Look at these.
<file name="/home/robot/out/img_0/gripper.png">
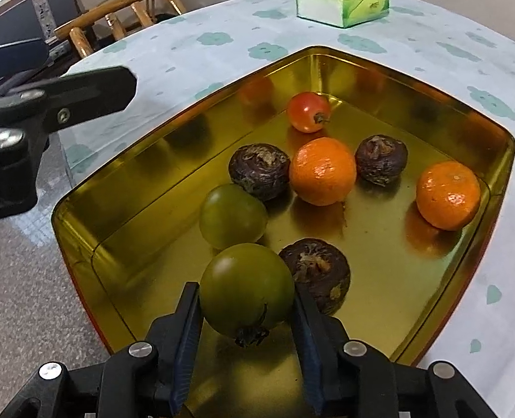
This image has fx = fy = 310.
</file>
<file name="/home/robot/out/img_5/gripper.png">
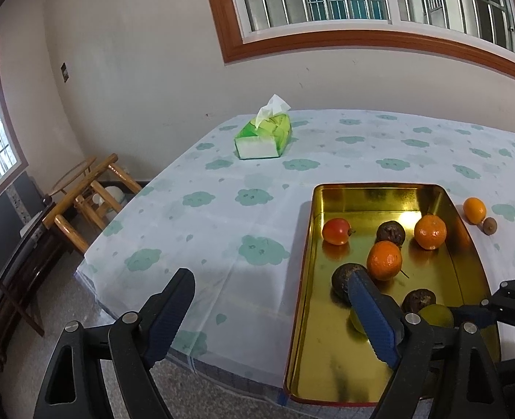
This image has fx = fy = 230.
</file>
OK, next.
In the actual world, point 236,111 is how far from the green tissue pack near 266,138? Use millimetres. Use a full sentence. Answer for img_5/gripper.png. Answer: The actual distance between point 236,111 and the green tissue pack near 266,138 is close to 672 millimetres.
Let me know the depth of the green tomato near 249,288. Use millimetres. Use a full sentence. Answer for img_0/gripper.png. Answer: The green tomato near 249,288 appears at a camera distance of 99 millimetres.
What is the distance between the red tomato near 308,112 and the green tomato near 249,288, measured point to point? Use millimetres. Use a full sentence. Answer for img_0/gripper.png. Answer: As the crow flies, the red tomato near 308,112 to the green tomato near 249,288 is 149 millimetres.
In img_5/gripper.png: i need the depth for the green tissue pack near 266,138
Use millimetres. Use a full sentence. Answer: From where the picture was taken, the green tissue pack near 266,138 is about 435 millimetres away.
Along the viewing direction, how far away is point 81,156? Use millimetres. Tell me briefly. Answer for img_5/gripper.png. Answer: The distance between the lens and point 81,156 is 1977 millimetres.
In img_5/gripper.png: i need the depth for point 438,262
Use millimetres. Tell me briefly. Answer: The scene depth at point 438,262 is 189 millimetres.
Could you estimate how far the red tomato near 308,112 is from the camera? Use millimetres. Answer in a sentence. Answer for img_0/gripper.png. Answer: The camera's distance to the red tomato near 308,112 comes out to 207 millimetres.
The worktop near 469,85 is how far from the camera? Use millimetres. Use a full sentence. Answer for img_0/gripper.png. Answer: The range from the camera to the worktop near 469,85 is 262 millimetres.
